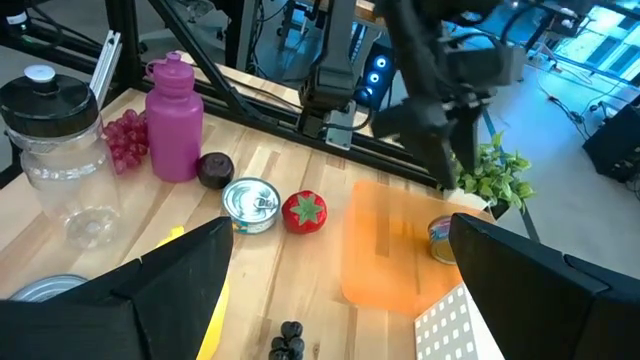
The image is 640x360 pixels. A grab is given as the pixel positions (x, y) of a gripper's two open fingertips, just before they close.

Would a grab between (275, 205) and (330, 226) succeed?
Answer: Yes

